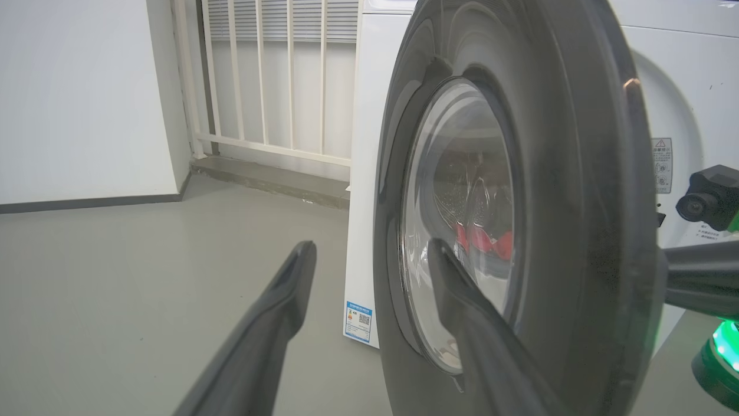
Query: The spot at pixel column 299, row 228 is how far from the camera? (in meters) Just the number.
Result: 1.35
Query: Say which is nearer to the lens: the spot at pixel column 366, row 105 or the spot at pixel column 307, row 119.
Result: spot at pixel column 366, row 105
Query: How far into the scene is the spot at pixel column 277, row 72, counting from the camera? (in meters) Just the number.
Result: 1.54
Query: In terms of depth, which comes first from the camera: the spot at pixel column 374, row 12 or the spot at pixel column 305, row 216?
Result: spot at pixel column 374, row 12
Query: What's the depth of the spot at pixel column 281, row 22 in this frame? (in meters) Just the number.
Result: 1.41
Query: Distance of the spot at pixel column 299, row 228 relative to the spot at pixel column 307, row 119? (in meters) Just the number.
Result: 0.62
